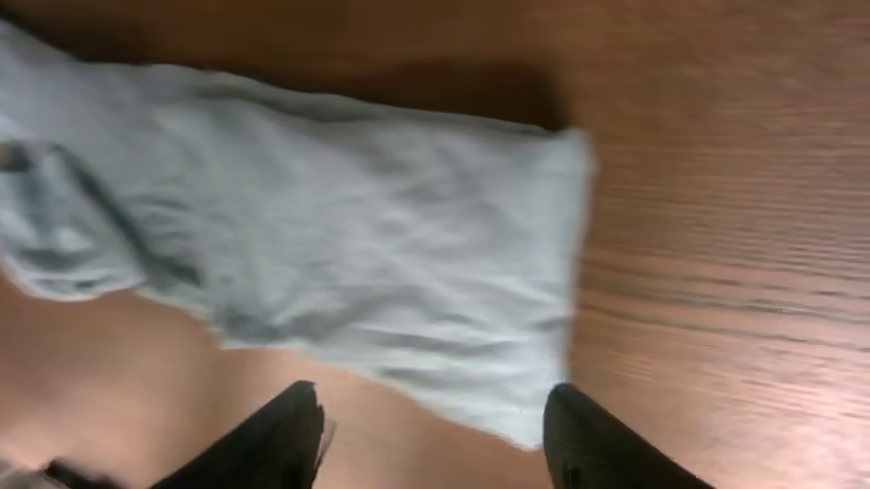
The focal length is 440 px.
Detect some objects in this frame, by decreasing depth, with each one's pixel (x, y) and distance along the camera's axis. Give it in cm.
1. gray cloth: [56, 243], 31.0 cm
2. gray cloth: [426, 256], 20.0 cm

